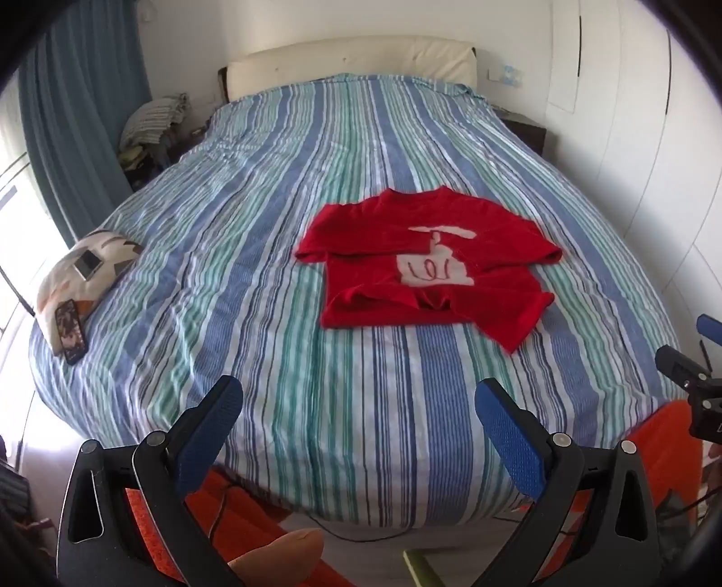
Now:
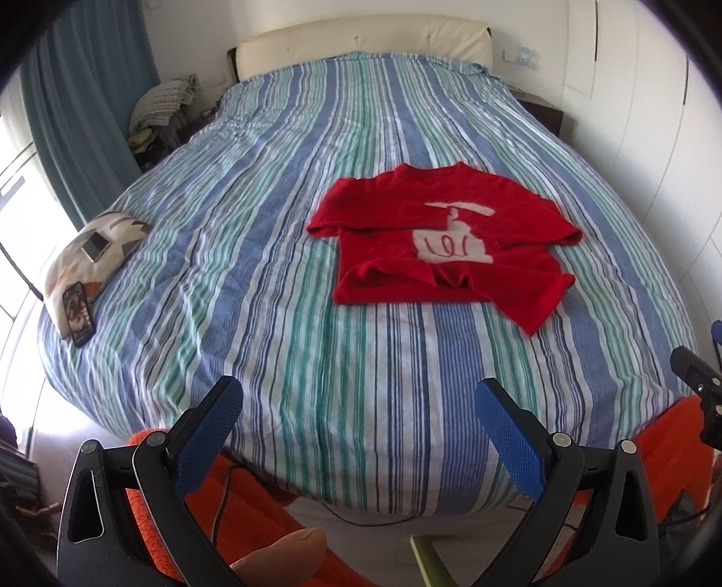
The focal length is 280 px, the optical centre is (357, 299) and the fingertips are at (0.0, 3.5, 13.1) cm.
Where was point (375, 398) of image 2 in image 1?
[363, 417]
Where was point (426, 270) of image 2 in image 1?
[409, 294]
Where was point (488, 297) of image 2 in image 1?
[470, 318]
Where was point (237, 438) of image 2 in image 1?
[231, 456]
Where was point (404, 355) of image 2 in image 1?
[389, 376]
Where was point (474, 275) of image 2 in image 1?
[455, 297]
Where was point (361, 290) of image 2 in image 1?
[348, 314]
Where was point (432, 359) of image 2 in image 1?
[416, 378]
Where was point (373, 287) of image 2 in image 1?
[359, 311]
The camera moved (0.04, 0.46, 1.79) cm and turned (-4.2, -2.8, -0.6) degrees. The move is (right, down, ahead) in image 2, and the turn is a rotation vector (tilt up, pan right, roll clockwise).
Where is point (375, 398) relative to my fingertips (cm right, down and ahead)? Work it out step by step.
Same point in image 1: (363, 417)
Lens distortion: small
Without the rotation = (363, 417) rotated by (4.2, 2.8, 0.6) degrees = (375, 394)
Shift in y = 394 - 398 = -4 px, too small to triangulate
Depth ≈ 29.5 cm
Right of the camera ≈ 2.1 cm
Down from the camera ≈ 10.9 cm
Offset = (right, down, depth) - fingertips = (2.1, 10.9, 29.5) - (0.0, 3.5, 13.1) = (2.1, 7.4, 16.4) cm
Between the fingers? no
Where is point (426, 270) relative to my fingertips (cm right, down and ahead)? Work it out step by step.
Same point in image 1: (409, 294)
Lens distortion: small
Without the rotation = (409, 294) rotated by (4.2, 2.8, 0.6) degrees = (424, 274)
Shift in y = 274 - 270 = 4 px, too small to triangulate
Depth ≈ 34.5 cm
Right of the camera ≈ 8.8 cm
Down from the camera ≈ -3.7 cm
Offset = (right, down, depth) - fingertips = (8.8, -3.7, 34.5) - (0.0, 3.5, 13.1) = (8.8, -7.2, 21.4) cm
Between the fingers? no
